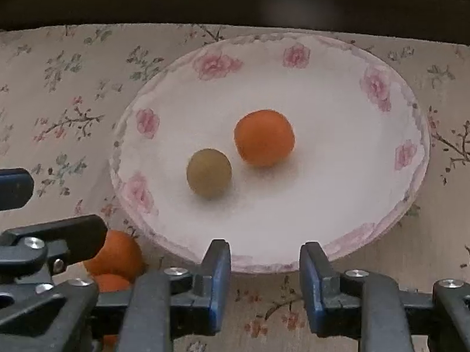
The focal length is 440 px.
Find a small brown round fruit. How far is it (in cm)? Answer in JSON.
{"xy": [208, 168], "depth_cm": 23.3}
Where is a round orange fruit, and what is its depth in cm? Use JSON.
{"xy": [263, 136], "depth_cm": 24.2}
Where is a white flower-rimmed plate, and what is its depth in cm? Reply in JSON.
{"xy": [351, 176], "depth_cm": 24.8}
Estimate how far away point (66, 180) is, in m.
0.276
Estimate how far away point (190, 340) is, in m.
0.200
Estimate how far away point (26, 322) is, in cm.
7.2
